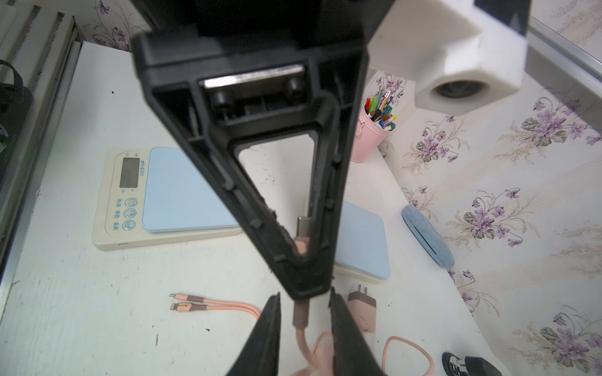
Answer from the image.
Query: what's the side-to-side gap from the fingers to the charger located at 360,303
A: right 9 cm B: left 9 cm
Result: A
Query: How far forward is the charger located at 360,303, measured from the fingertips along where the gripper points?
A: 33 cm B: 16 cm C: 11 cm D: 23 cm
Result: B
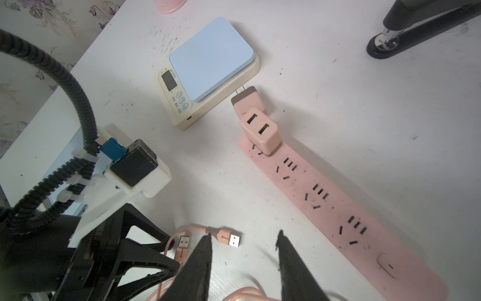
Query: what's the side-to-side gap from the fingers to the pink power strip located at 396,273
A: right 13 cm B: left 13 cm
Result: A
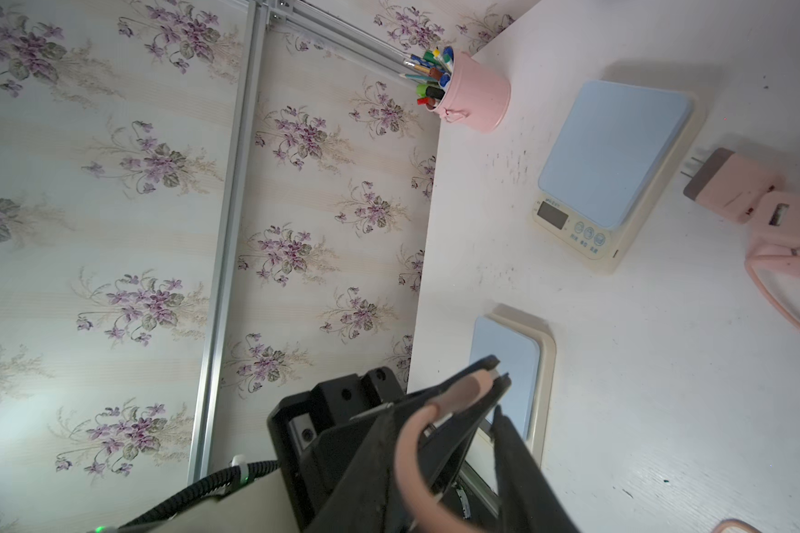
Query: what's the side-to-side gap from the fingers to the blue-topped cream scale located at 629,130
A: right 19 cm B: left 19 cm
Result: A
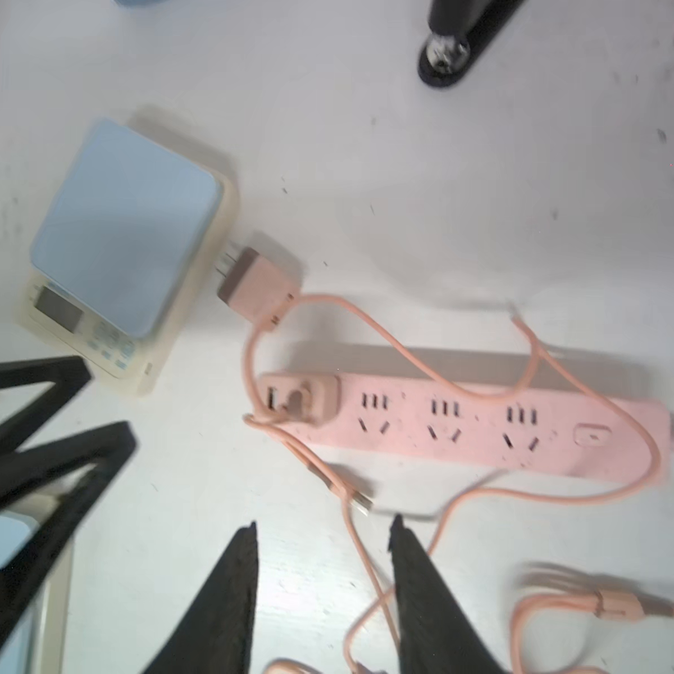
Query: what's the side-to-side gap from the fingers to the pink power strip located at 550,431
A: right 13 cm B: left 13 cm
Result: A
